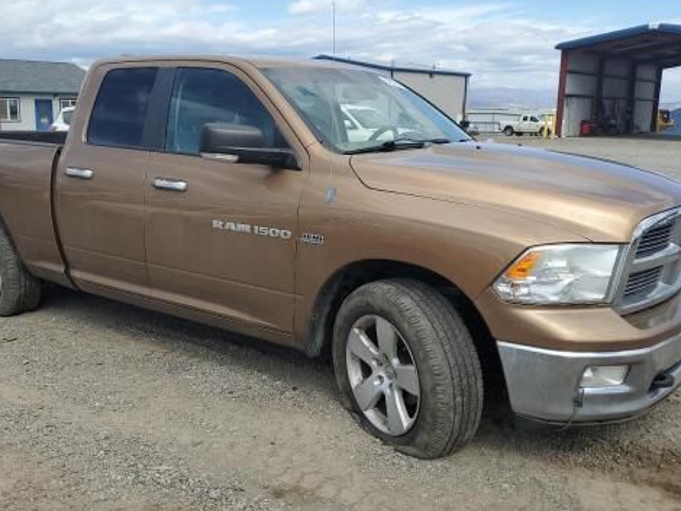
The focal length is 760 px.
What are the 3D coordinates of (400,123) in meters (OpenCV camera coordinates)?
(0.35, -0.77, 4.45)

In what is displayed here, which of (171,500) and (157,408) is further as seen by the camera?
(157,408)

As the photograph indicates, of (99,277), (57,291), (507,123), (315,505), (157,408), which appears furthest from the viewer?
(507,123)

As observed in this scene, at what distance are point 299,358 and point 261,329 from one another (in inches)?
33.0

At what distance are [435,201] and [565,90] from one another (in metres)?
43.6

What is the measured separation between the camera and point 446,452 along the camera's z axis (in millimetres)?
3496

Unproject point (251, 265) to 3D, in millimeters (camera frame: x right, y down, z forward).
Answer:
(-473, 54, 4017)

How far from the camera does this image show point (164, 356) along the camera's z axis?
15.9 feet

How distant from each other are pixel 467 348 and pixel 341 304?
79cm

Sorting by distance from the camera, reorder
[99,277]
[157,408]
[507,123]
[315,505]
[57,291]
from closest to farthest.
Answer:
[315,505]
[157,408]
[99,277]
[57,291]
[507,123]

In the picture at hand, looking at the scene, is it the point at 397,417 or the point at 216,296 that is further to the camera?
the point at 216,296

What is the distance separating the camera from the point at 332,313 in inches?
157

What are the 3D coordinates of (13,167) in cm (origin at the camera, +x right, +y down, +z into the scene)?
(-231, -62, 527)

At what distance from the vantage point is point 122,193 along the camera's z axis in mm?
4549

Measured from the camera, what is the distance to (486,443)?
147 inches

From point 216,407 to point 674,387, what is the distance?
7.40 feet

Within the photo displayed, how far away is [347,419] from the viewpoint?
3.99m

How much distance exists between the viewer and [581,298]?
313cm

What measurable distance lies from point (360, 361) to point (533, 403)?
0.92 metres

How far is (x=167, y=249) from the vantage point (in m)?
4.39

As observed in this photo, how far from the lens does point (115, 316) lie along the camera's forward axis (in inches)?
227

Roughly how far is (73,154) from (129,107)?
524mm
